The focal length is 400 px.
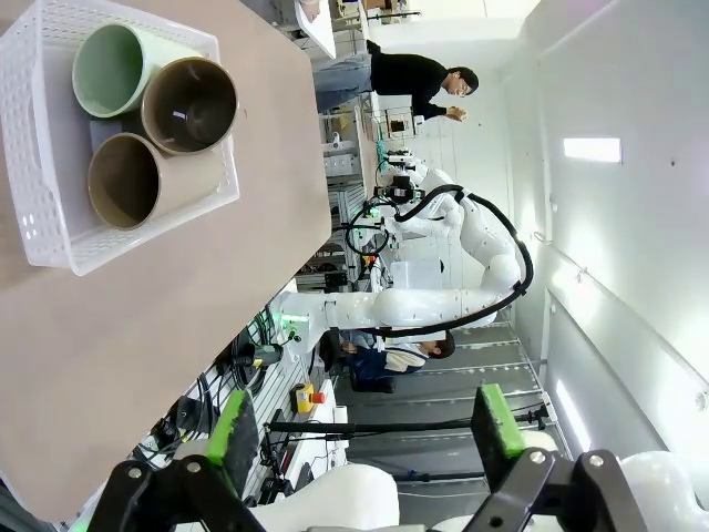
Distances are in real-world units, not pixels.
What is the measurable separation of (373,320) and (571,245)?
2488 millimetres

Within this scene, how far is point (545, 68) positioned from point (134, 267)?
3748 mm

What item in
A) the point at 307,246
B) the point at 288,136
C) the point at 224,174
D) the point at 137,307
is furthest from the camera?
the point at 307,246

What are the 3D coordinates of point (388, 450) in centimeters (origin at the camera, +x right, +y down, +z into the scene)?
(28.0, 147.0, 308.3)

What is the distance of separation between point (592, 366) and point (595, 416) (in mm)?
376

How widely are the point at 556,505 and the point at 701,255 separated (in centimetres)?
203.2

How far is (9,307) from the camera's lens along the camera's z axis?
221mm

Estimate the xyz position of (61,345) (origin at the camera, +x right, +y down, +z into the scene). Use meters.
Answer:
(-0.247, 0.062, 0.272)

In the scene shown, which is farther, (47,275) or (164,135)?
(164,135)

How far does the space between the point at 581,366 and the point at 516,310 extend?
1.492 m

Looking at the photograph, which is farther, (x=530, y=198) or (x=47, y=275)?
(x=530, y=198)

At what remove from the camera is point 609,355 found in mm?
2264

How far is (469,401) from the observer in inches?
133.60

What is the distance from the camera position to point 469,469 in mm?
2820

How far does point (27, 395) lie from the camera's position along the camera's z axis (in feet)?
0.741

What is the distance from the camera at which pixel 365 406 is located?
348.4 cm

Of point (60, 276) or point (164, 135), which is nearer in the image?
point (60, 276)

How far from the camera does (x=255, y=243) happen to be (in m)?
0.699

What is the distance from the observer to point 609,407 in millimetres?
2247

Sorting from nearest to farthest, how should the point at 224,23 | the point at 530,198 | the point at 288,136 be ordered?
the point at 224,23 → the point at 288,136 → the point at 530,198

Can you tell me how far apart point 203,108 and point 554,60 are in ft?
11.462

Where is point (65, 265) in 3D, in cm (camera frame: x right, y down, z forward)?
(-20.0, -0.4, 22.9)

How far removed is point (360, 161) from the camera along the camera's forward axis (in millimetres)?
2603
